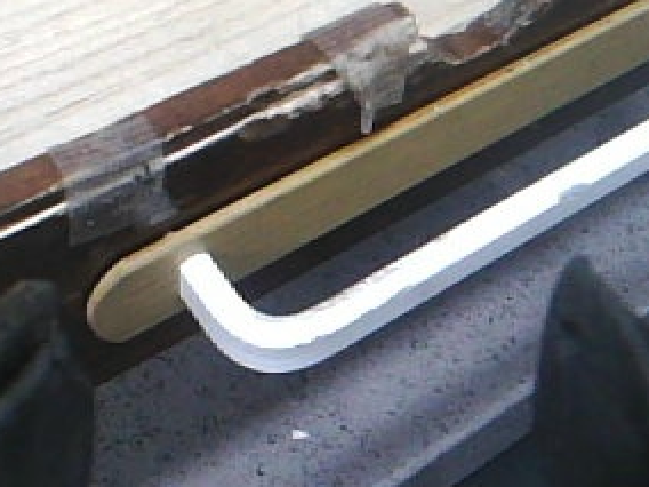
<question>Along the viewing direction, how far away is the spot at x=90, y=117?</question>
<answer>approximately 30.0 centimetres</answer>
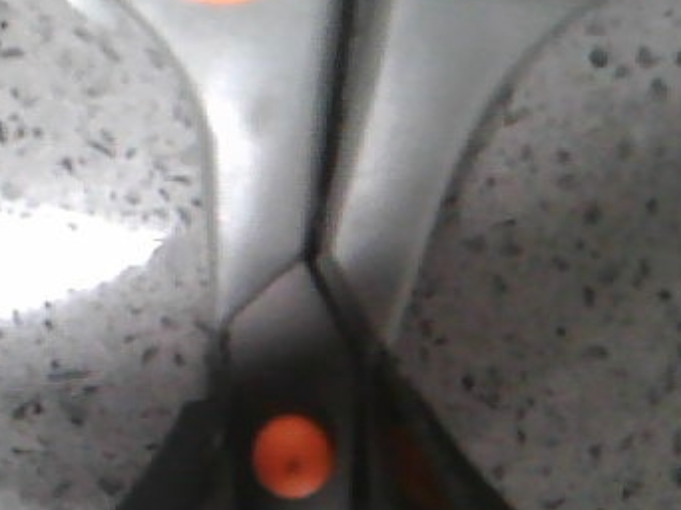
<question>Along the viewing direction, how far away is the spot at x=405, y=427?</question>
<answer>approximately 10.5 centimetres</answer>
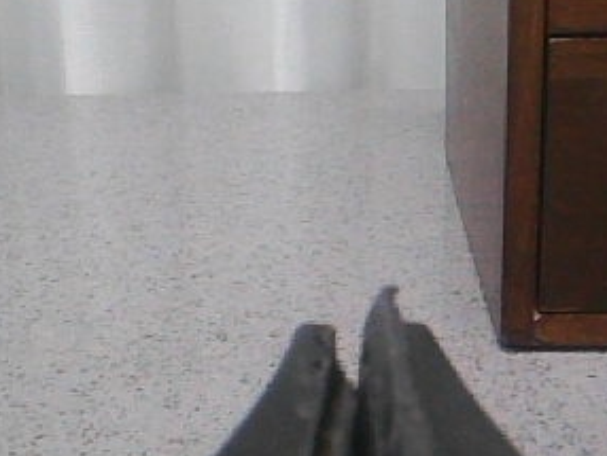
<question>Along the viewing direction, how far away is the spot at x=122, y=319?</question>
<answer>approximately 41.8 centimetres</answer>
